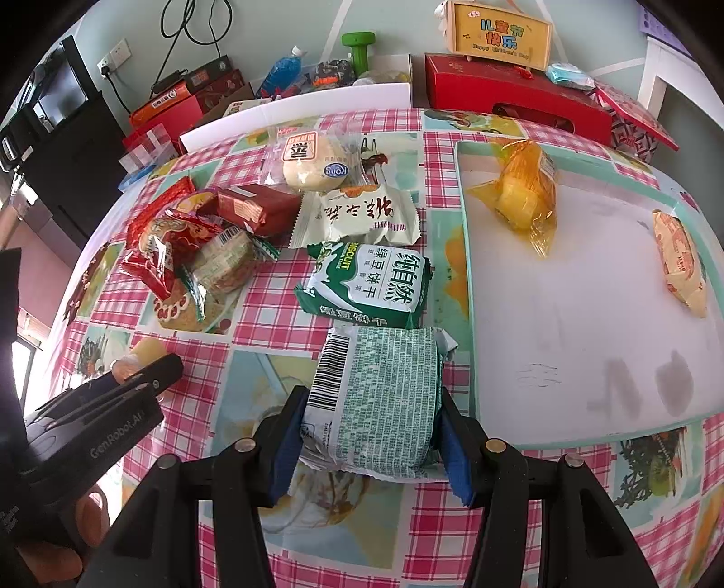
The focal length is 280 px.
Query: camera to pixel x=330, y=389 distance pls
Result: 106 millimetres
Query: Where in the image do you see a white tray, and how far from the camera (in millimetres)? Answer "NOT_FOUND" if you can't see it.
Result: x=588, y=362, 128 millimetres
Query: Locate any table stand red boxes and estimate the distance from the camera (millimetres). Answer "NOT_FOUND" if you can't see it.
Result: x=516, y=104, 289 millimetres
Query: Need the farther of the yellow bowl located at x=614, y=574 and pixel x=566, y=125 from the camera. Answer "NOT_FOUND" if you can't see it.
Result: NOT_FOUND
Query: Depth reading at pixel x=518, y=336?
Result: 144 millimetres
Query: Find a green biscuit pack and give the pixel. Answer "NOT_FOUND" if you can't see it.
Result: x=380, y=397
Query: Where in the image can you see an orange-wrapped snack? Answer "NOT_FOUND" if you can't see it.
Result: x=524, y=190
